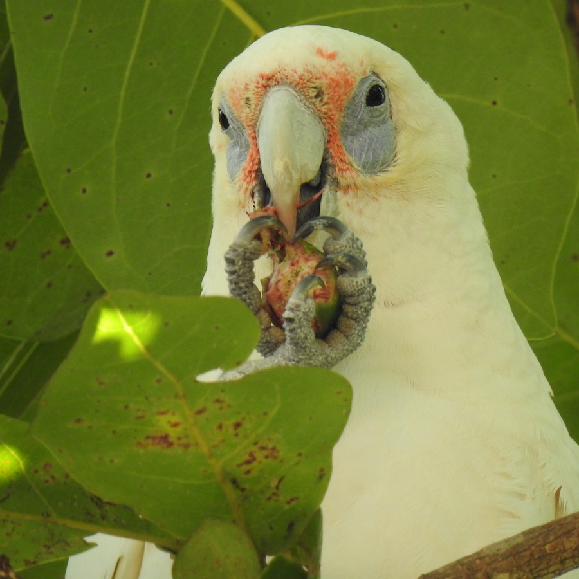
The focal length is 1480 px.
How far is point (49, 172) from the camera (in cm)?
43.1
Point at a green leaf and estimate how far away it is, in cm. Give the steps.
Position in the image: (193, 421)
Endpoints: (63, 365), (327, 476)
Apparent size = √((327 - 63)² + (476 - 365)²) = 286 px
Physical size ≈ 5.8 cm
Distance = focal length · physical size / apparent size = 1480 · 5.8 / 286 = 30.0 cm
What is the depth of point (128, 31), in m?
0.448
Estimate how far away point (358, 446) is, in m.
0.399
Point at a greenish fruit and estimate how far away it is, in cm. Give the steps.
Position in the image: (289, 278)
Endpoints: (277, 247), (329, 329)
Apparent size = √((329 - 277)² + (329 - 247)²) = 97 px
Physical size ≈ 2.6 cm
Distance = focal length · physical size / apparent size = 1480 · 2.6 / 97 = 39.7 cm
